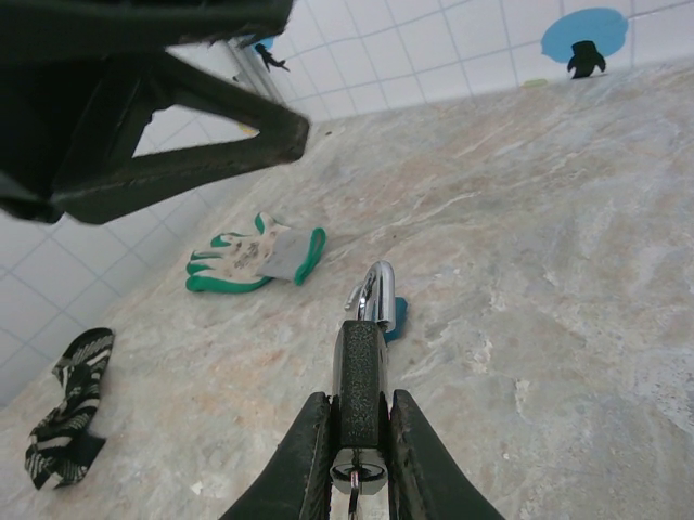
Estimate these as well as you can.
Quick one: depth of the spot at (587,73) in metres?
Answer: 0.502 m
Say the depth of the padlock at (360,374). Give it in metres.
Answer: 0.088 m
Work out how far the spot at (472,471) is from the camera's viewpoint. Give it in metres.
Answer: 0.235 m
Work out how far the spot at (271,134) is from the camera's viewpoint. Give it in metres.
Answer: 0.132 m
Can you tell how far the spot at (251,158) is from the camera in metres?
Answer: 0.129 m
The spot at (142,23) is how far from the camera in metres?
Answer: 0.083 m
